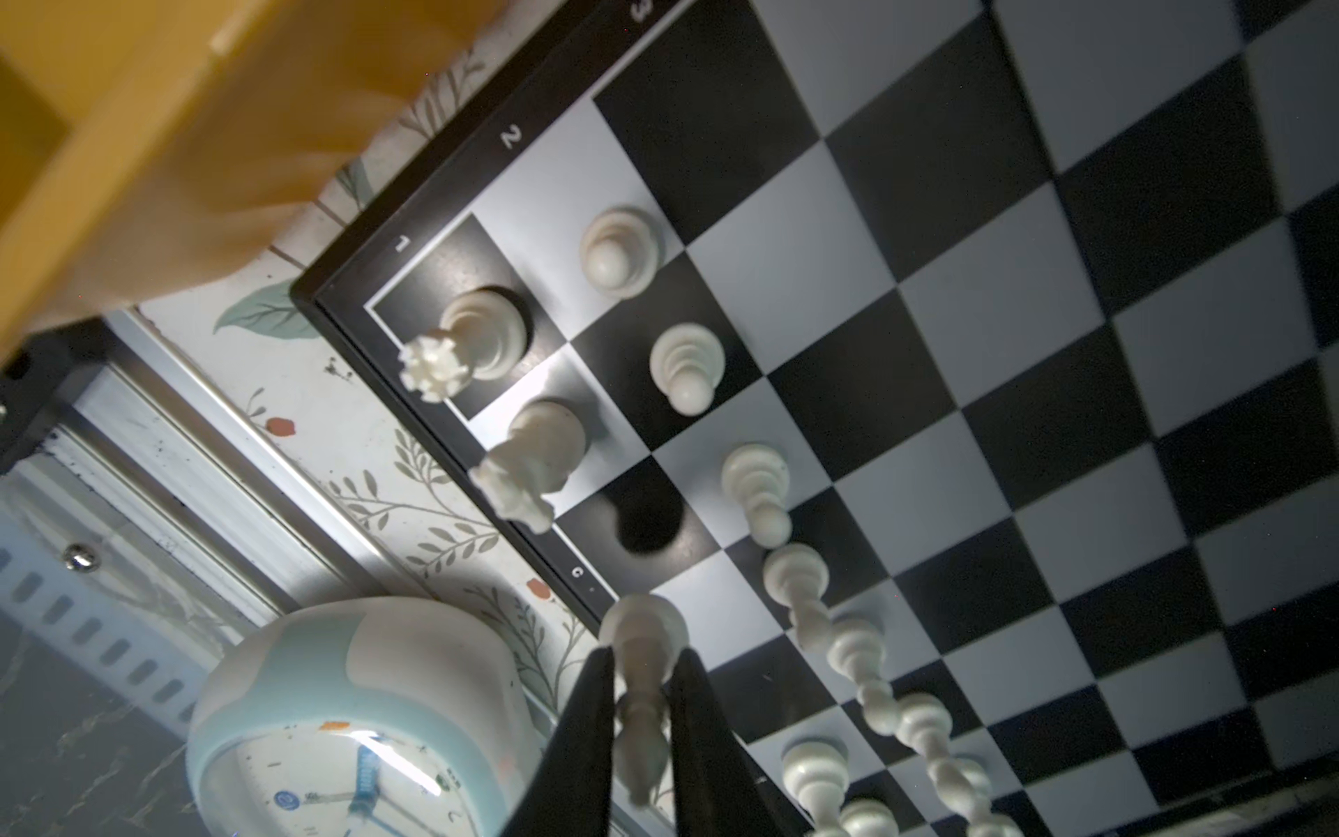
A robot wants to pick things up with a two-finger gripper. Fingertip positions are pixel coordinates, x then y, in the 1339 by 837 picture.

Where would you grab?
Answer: [[686, 294], [690, 428]]

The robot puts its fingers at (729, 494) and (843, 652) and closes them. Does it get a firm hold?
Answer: No

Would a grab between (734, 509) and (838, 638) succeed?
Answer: No

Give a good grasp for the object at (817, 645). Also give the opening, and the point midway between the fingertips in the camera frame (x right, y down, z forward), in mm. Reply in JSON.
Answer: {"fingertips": [[711, 609], [884, 545]], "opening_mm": 45, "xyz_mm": [37, 40, 117]}

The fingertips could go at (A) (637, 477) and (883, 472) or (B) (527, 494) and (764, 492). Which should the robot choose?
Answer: A

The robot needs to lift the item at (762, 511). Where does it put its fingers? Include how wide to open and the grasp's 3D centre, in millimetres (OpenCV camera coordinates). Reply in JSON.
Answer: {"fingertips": [[636, 485], [884, 469]], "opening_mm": 57, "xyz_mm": [26, 15, 108]}

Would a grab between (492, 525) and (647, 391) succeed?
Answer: Yes

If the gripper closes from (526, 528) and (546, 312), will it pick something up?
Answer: No

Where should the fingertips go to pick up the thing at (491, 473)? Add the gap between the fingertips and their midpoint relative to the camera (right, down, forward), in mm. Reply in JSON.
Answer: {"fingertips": [[464, 506], [641, 374]], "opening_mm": 53, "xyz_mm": [-22, 8, 106]}

